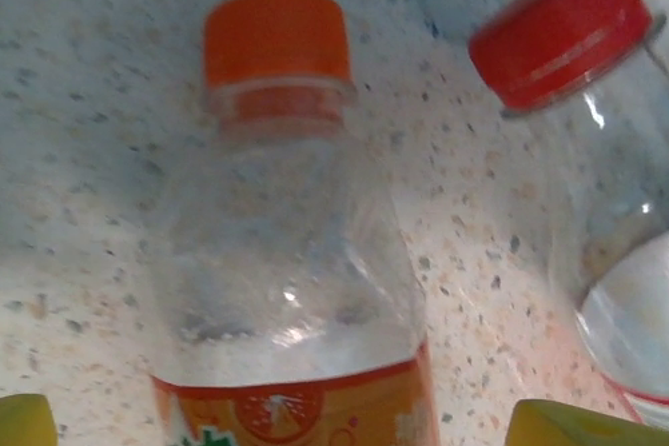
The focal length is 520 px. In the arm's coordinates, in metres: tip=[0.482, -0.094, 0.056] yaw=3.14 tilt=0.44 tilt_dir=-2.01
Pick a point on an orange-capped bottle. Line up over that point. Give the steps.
Orange-capped bottle: pixel (291, 361)
Spot straight below the gripper: (279, 423)
Offset right in the image ≈ 0.000 m
Offset up in the image ≈ 0.015 m
Image right, in the arm's axes = (cos(yaw), sin(yaw)) = (cos(3.14), sin(3.14)) = (-1.000, 0.002)
Image up, in the arm's axes = (-sin(yaw), cos(yaw)) = (-0.002, -1.000)
Move = offset right × image right + offset up × image up = 0.000 × (-1.000, 0.002) + 0.015 × (-0.002, -1.000) = (0.000, -0.015) m
Goal = tip + move = (0.482, -0.094) + (0.000, -0.015) = (0.482, -0.109) m
Length of the move = √(0.000² + (-0.015)²) = 0.015 m
Lined up already (within 0.02 m)? 0.015 < 0.02, so yes
